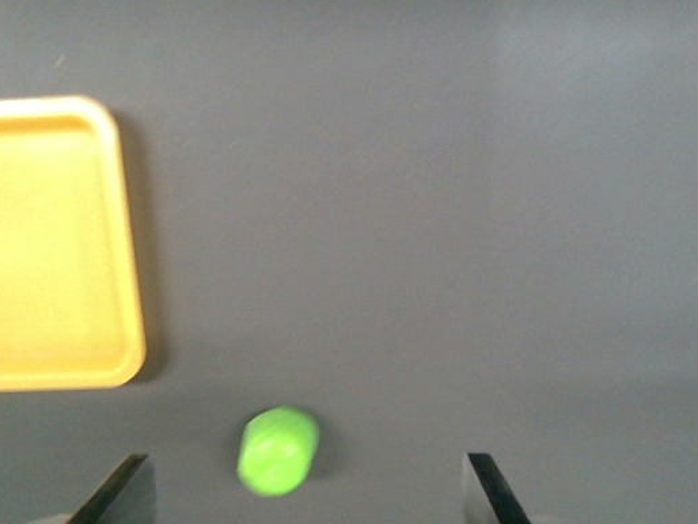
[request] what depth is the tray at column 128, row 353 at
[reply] 0.489 m
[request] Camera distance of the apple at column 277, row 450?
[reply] 0.466 m
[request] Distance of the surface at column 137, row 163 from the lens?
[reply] 0.487 m
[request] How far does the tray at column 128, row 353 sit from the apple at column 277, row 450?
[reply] 0.169 m
